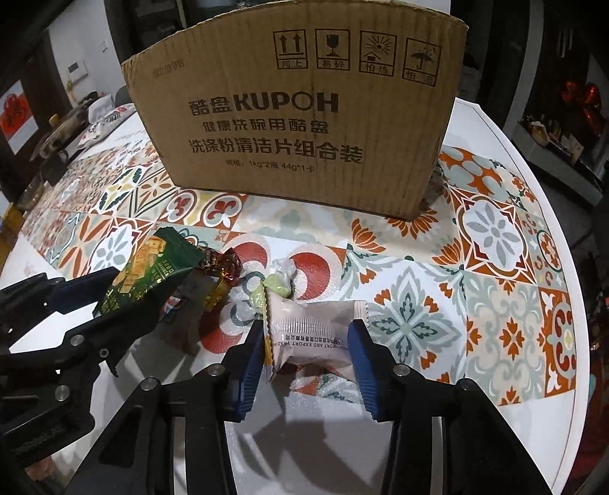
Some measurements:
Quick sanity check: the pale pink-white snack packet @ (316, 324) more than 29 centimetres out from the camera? No
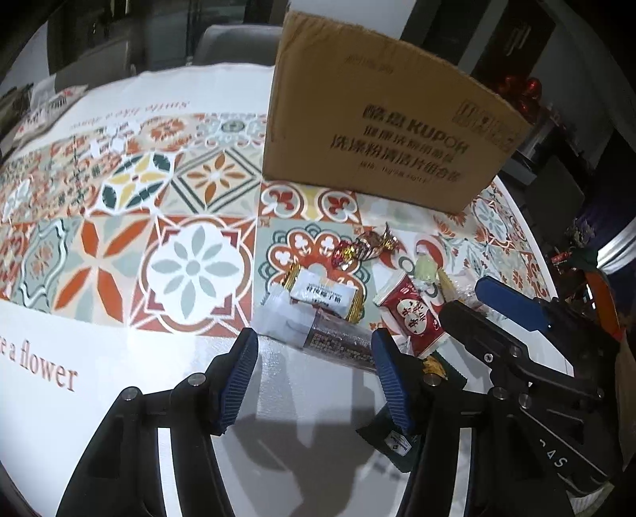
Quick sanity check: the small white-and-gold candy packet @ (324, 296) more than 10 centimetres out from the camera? Yes
